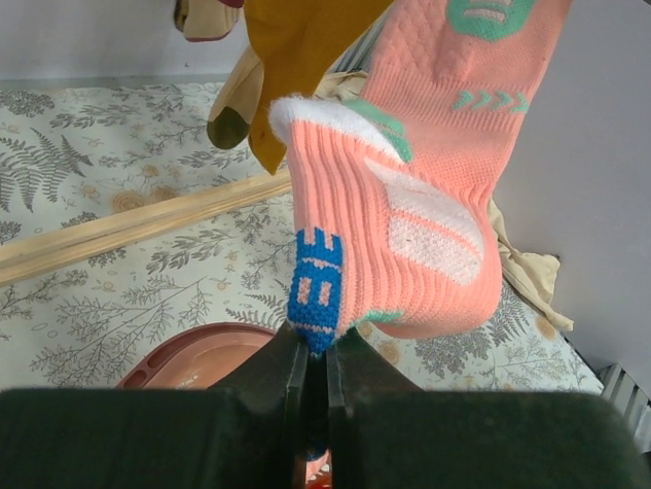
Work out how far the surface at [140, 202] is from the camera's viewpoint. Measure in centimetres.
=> Close to 47.2 centimetres.
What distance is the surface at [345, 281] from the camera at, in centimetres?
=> The surface at [345, 281] sits about 10.7 centimetres away.
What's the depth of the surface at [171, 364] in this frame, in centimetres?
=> It's about 20.9 centimetres away.
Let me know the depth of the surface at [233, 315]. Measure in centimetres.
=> That's 44.4 centimetres.
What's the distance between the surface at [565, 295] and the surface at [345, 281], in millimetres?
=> I'd say 776 millimetres.
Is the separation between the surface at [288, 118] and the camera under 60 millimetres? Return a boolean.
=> False
